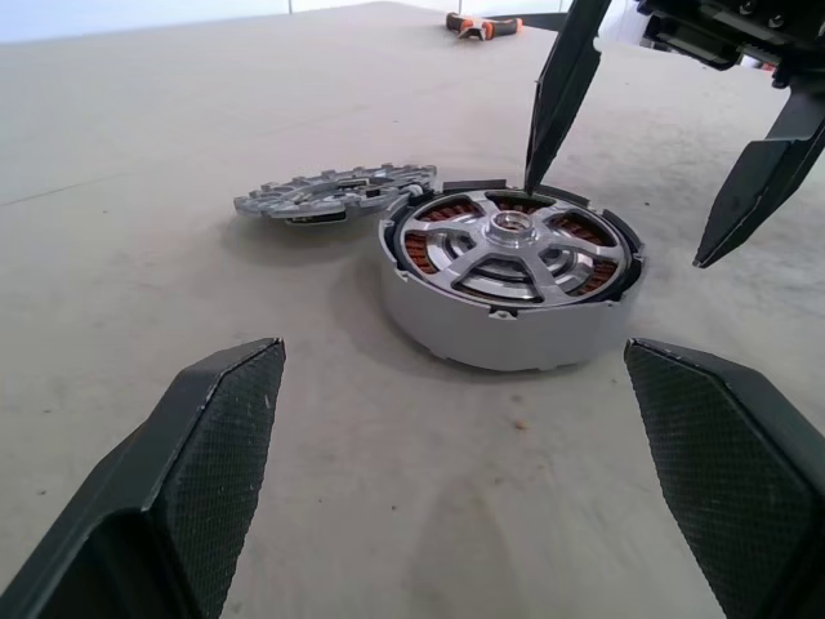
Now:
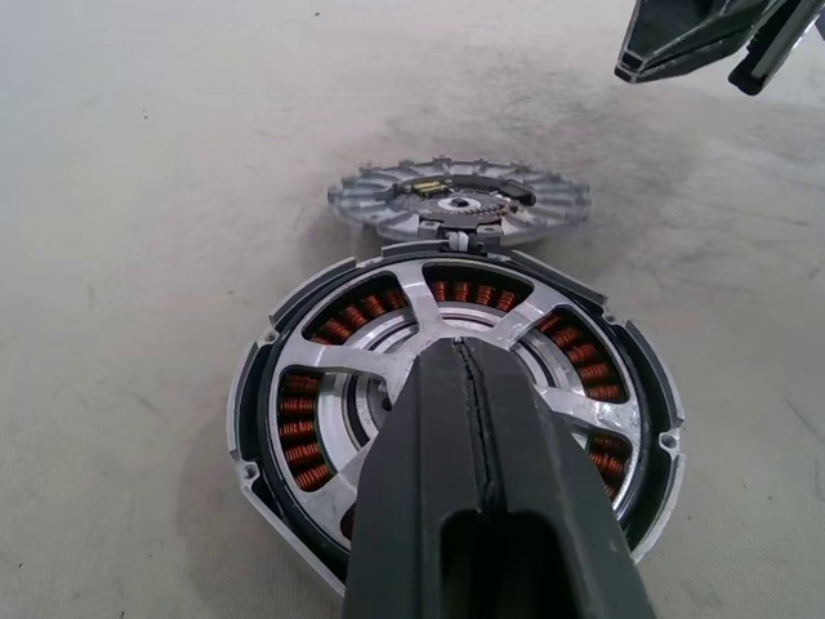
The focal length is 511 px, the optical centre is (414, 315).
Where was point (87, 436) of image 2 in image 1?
[323, 269]
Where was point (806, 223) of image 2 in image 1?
out of view
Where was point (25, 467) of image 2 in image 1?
[288, 272]
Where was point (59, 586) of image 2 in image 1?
[297, 324]
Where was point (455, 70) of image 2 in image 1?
[634, 135]
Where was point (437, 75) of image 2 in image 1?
[617, 136]
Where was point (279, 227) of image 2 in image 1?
hidden
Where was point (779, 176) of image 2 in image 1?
out of view
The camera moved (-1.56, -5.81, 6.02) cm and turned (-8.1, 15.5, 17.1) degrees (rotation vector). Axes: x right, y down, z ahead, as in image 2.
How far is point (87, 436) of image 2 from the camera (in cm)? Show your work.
Same point in image 1: (323, 269)
Lens distortion: small
Without the rotation = (323, 269) rotated by (8.1, -15.5, -17.1) degrees = (145, 242)
Disparity in y = 242 - 436 = -194 px
Pixels from centre = 242 - 315 = -73 px
Depth = (focal length * move down - pixels from centre * move ahead) / disparity = (511 * (-5.81) - (-73) * 6.02) / (-194) = (-2968.91 - (-439.46)) / (-194) = -2529.45 / (-194) = 13.0 cm
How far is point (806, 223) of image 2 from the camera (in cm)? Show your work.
Same point in image 1: out of view, so can't triangulate
Depth by eye ≈ 18.9 cm
